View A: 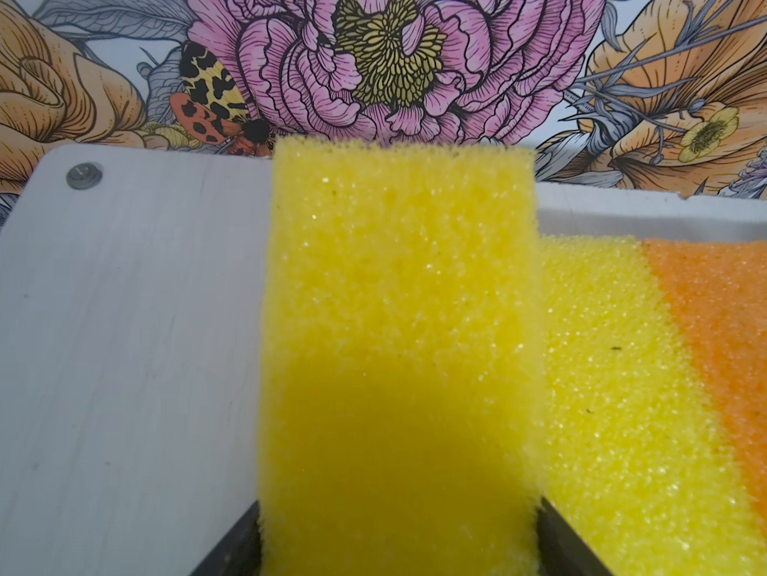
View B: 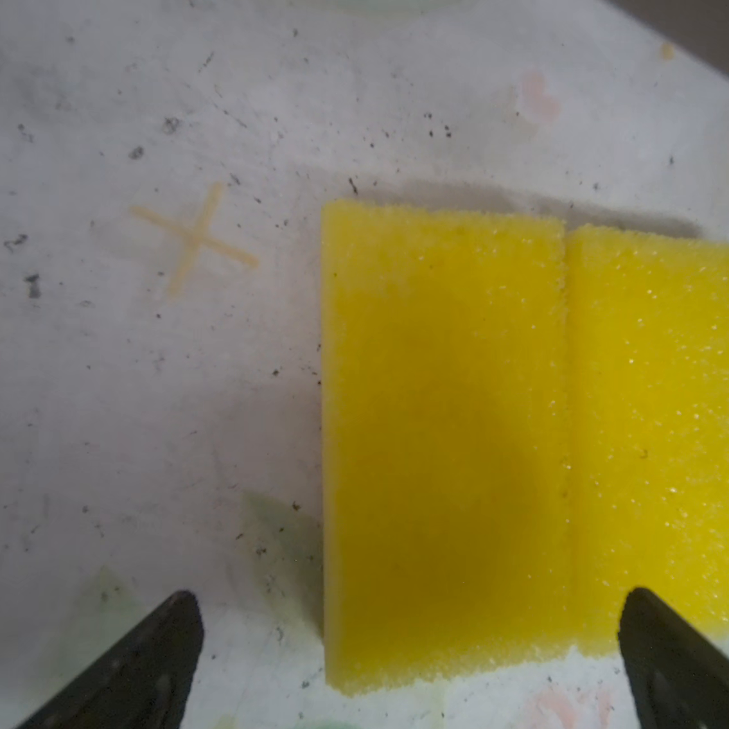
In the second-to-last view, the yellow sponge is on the right.
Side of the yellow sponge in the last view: right.
